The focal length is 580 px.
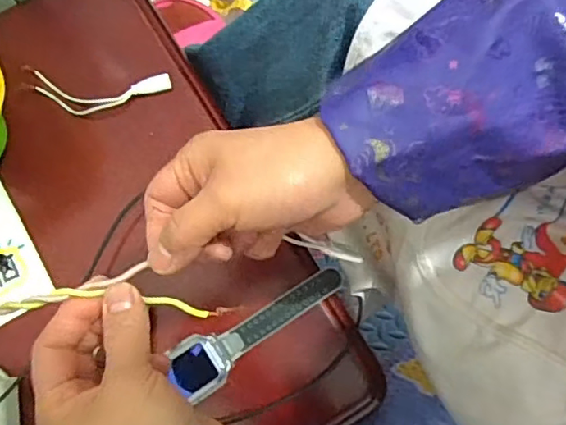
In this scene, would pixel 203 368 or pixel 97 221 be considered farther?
pixel 97 221

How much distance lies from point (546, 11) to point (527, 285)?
0.623 feet

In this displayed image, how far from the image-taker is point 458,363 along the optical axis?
15.28 inches

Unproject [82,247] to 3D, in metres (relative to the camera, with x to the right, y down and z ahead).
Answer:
(-0.184, 0.032, 0.535)

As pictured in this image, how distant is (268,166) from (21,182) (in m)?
0.32

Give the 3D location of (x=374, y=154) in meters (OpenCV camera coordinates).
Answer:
(0.041, -0.026, 0.264)

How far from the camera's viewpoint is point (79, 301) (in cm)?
28.4

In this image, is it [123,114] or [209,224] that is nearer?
[209,224]

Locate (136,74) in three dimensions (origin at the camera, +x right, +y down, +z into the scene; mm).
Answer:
(-126, -119, 504)

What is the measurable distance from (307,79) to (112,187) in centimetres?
21.2

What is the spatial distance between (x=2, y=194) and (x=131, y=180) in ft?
0.36

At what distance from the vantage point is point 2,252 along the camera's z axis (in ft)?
1.49

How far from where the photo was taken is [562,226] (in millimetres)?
389

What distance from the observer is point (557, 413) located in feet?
1.09

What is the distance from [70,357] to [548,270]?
0.29m

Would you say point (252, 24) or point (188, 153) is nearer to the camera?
point (188, 153)

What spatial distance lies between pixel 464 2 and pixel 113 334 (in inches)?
8.84

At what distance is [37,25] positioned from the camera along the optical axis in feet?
1.67

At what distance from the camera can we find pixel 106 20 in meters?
0.51

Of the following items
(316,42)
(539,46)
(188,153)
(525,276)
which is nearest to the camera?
(539,46)

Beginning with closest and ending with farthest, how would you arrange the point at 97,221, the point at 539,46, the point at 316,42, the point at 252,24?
the point at 539,46
the point at 316,42
the point at 252,24
the point at 97,221

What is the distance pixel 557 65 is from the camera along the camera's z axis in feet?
0.82

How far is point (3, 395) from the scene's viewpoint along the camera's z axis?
16.33 inches
